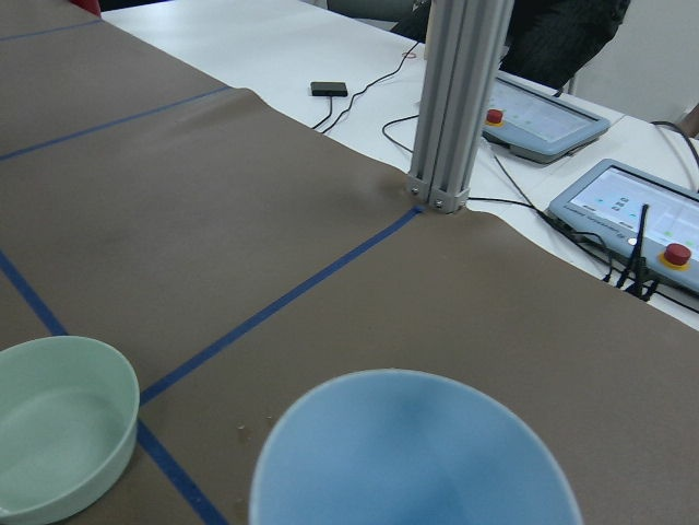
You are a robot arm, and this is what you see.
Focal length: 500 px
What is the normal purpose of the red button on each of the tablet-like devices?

Stopping a machine in an emergency

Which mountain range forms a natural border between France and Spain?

The Pyrenees

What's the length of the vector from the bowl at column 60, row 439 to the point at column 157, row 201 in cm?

roughly 25.1 cm

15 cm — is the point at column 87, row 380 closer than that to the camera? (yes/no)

No

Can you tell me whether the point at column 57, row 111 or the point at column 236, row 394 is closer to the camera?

It looks like the point at column 236, row 394 is nearer.

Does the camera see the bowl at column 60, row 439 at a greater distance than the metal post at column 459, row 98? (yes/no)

No

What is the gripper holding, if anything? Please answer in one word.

Nothing

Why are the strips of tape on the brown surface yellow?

The strips of tape on the brown surface are blue, not yellow.

